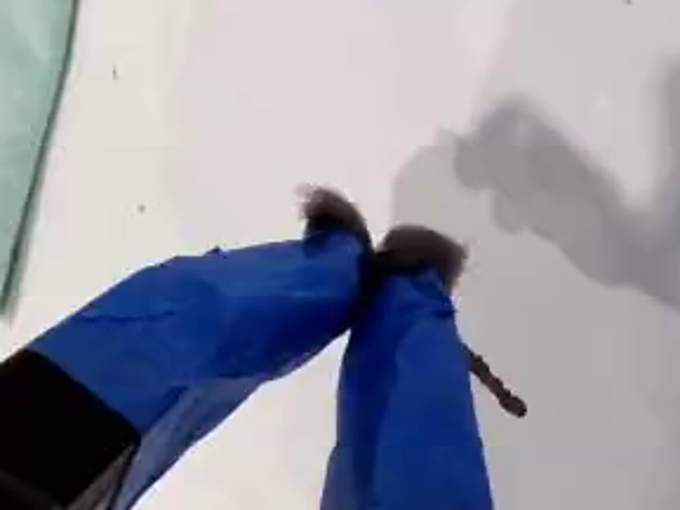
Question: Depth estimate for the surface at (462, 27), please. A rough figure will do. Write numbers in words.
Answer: nineteen centimetres

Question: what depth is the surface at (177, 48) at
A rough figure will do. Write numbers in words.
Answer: twenty-five centimetres

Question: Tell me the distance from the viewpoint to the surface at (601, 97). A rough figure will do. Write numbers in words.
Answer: eighteen centimetres

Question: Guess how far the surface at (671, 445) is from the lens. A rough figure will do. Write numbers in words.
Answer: eighteen centimetres

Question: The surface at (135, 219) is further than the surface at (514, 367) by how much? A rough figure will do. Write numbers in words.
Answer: seven centimetres

